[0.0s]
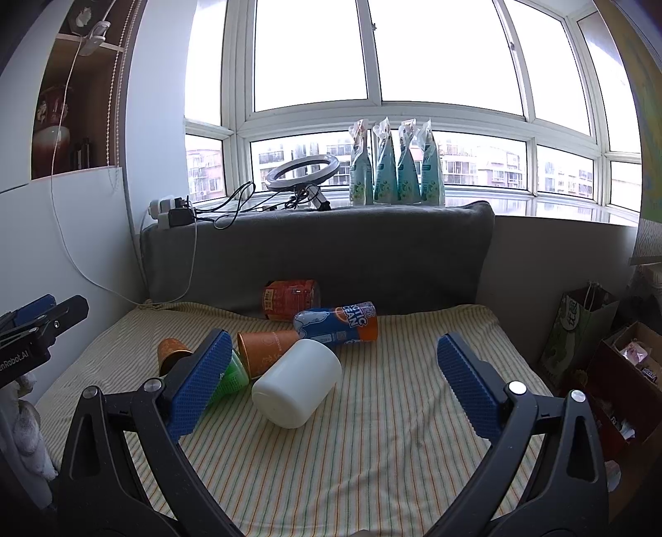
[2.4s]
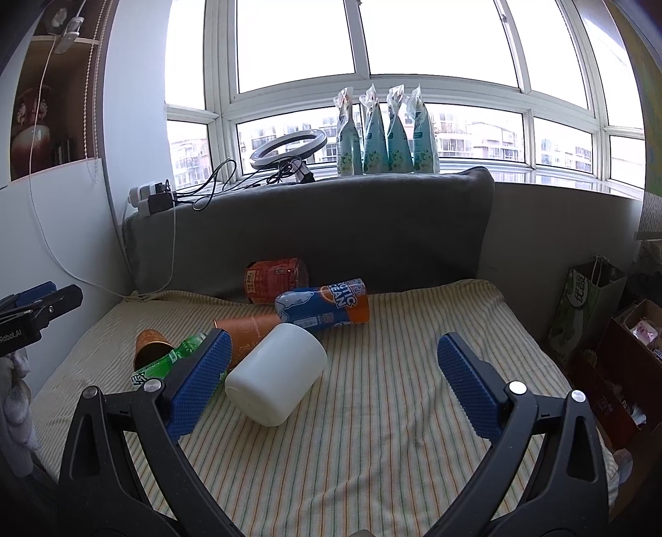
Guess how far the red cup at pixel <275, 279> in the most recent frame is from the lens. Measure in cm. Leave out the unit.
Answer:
41.1
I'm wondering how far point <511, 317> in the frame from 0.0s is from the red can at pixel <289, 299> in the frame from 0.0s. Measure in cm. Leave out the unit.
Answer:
52.7
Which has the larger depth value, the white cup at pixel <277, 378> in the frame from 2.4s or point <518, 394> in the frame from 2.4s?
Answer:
white cup at pixel <277, 378> in the frame from 2.4s
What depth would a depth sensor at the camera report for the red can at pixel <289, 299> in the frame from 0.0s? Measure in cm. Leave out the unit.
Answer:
45.0
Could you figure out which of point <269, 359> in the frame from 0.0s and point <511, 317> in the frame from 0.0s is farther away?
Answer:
point <511, 317> in the frame from 0.0s
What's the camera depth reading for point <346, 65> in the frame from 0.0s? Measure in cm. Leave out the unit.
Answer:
101.6
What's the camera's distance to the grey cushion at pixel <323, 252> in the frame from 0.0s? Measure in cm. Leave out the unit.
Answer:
49.5
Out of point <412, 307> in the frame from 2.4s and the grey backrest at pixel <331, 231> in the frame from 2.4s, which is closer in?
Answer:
point <412, 307> in the frame from 2.4s
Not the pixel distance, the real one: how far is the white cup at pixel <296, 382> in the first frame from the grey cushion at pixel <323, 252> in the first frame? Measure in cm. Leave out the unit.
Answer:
28.9
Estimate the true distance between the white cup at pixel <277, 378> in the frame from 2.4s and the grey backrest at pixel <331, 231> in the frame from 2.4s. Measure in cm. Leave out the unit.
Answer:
29.1
